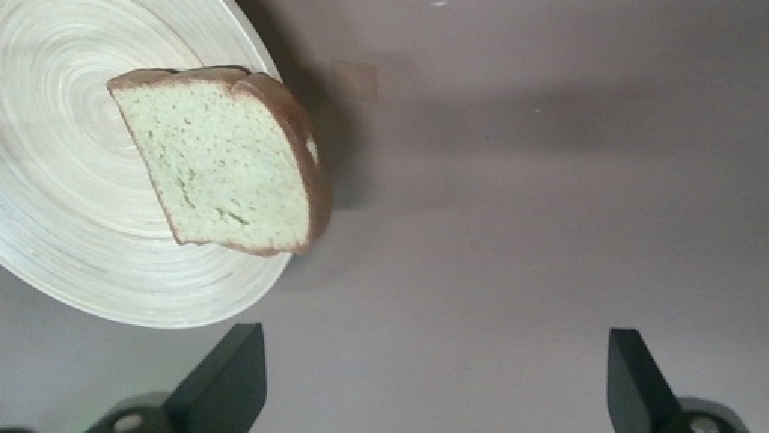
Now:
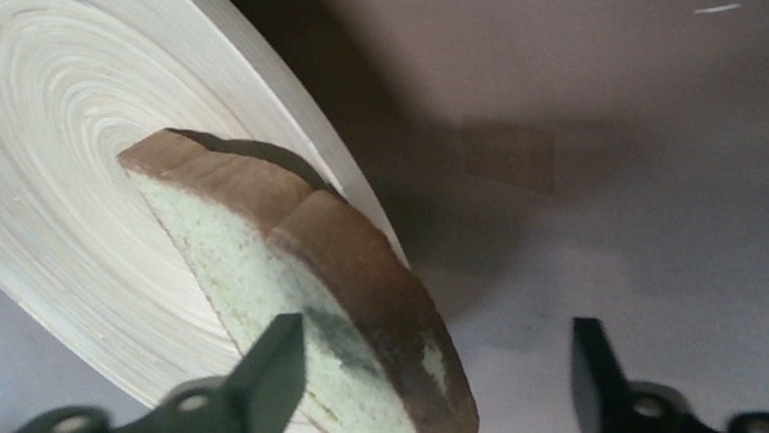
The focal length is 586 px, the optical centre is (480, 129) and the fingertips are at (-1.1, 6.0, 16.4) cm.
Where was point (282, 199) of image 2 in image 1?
[238, 75]
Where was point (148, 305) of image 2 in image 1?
[80, 221]
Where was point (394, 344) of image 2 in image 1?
[294, 133]
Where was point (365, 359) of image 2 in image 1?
[278, 146]
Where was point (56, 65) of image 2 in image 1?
[56, 31]
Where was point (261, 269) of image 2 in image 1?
[219, 117]
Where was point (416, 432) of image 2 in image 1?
[303, 183]
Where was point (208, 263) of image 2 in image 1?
[170, 141]
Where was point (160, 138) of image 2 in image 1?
[136, 72]
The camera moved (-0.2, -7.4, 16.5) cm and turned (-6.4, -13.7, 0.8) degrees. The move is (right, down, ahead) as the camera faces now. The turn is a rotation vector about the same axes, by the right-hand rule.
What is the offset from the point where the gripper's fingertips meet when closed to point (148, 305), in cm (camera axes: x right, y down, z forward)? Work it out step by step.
In image 1: (80, 221)
Lens distortion: small
Corrected for the turn = (80, 221) rotated by (6.4, 13.7, -0.8) degrees = (263, 152)
Shift in y = 152 − 305 = -153 px
Pixels from centre = 152 − 129 = 23 px
Depth = (focal length × move down − pixels from centre × move ahead) / shift = (586 × (-7.4) − 23 × 16.5) / (-153) = (-4336.4 − 379.5) / (-153) = -4715.9 / (-153) = 30.8 cm
Right of the camera ≈ -17.7 cm
Down from the camera ≈ 9.4 cm
Offset = (right, down, depth) − fingertips = (-17.7, 9.4, 30.8) − (-1.1, 6.0, 16.4) = (-16.6, 3.4, 14.4) cm
Between the fingers? no
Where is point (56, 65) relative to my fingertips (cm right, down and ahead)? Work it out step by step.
In image 1: (56, 31)
Lens distortion: small
Corrected for the turn = (56, 31) rotated by (6.4, 13.7, -0.8) degrees = (233, -17)
Shift in x = 233 − 56 = 177 px
Pixels from centre = 233 − 480 = -247 px
Depth = (focal length × move right − pixels from centre × move ahead) / shift = (586 × (-0.2) − (-247) × 16.5) / 177 = (-117.2 − (-4075.5)) / 177 = 3958.3 / 177 = 22.4 cm
Right of the camera ≈ -16.4 cm
Down from the camera ≈ -2.5 cm
Offset = (right, down, depth) − fingertips = (-16.4, -2.5, 22.4) − (-1.1, 6.0, 16.4) = (-15.3, -8.5, 6.0) cm
Between the fingers? no
